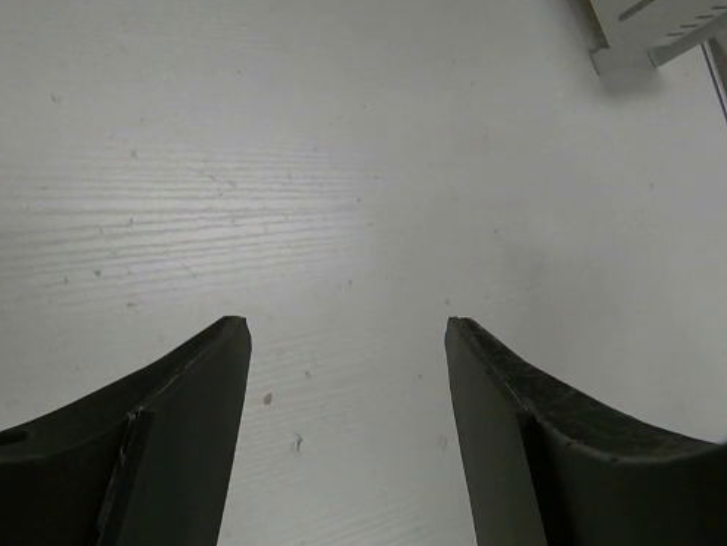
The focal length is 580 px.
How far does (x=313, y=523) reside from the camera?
0.924 feet

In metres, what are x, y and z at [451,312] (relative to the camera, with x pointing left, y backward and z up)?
(-0.055, -0.356, -0.024)

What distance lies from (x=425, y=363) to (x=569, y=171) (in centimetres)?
21.4

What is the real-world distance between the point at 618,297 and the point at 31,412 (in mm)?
396

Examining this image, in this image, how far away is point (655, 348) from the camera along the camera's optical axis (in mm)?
454

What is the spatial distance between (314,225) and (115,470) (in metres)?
0.25

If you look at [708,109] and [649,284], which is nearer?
[649,284]

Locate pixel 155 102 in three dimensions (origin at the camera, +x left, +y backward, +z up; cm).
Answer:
(10.5, -28.9, 8.6)

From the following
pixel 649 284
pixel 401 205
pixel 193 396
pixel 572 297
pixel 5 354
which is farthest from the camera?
pixel 649 284

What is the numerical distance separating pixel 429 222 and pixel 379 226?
0.04 meters

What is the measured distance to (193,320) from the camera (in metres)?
0.28

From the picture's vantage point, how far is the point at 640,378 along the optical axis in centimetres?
43.6

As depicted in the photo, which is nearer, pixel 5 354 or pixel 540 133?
pixel 5 354

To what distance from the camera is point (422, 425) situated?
0.33m

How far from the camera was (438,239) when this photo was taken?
364mm

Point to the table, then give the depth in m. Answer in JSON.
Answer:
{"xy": [261, 124], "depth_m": 0.318}

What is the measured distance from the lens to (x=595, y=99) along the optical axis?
19.30 inches

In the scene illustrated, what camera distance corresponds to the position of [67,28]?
0.901 feet
